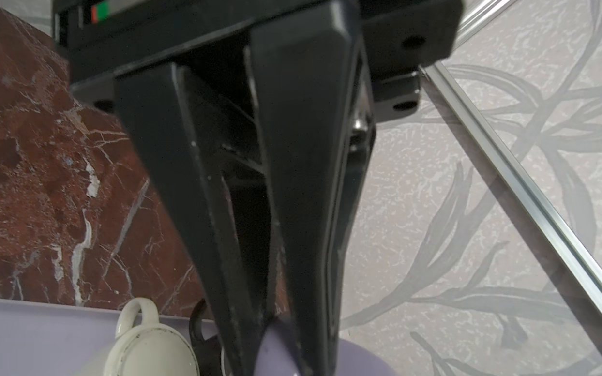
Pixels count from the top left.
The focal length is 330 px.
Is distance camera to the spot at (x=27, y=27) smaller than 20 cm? no
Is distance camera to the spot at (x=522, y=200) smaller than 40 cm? no
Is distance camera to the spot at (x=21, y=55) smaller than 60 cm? yes
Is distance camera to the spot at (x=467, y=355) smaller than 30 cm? no
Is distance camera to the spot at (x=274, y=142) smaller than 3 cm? no
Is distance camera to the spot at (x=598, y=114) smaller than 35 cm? no
